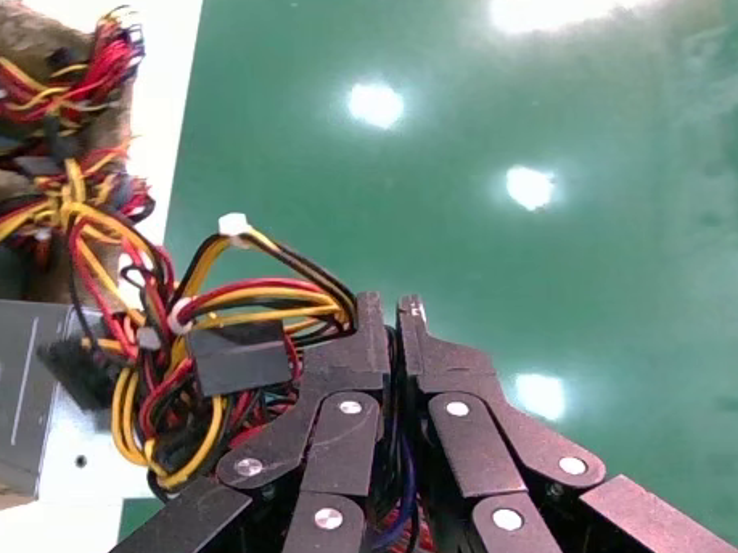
> Is it the case that the spot at pixel (x=523, y=274) is closer to the camera than the spot at pixel (x=481, y=433)? True or false?
false
> Is it the case that the spot at pixel (x=335, y=508) is closer to the camera than the spot at pixel (x=526, y=58)? True or false?
true
> Is it the case that the spot at pixel (x=516, y=188) is closer to the camera than the spot at pixel (x=579, y=513)? True or false?
false
> Please tell me the depth of the spot at pixel (x=500, y=452) as seen from the camera. [cm] Digits only.
10.3
> Roughly how far is the spot at pixel (x=523, y=274) from the spot at pixel (x=526, y=58) in the actual scene (cm)? Digits only.
84.7
